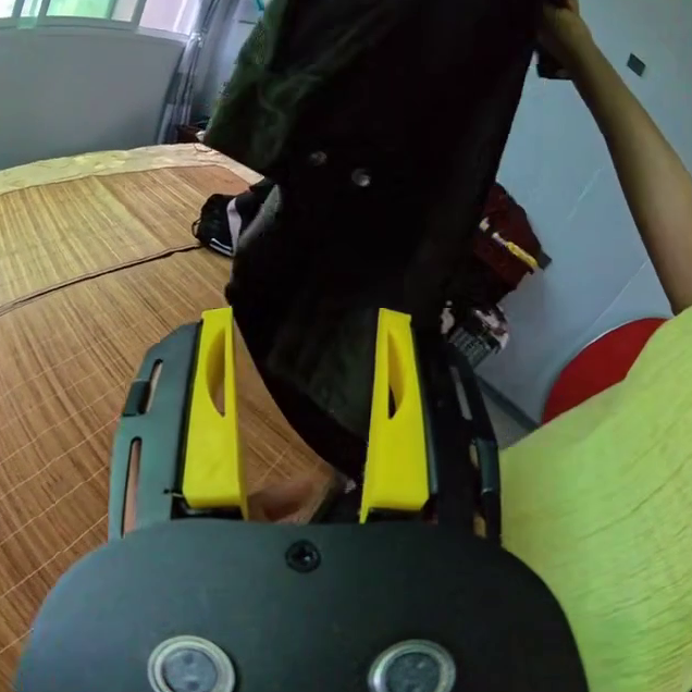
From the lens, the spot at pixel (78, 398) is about 0.43 m away.
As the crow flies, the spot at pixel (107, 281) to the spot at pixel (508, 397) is 2.48 m.
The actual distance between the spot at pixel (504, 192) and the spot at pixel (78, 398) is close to 1.98 m.
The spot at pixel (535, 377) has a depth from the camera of 1.99 m.
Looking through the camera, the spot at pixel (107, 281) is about 0.61 m away.
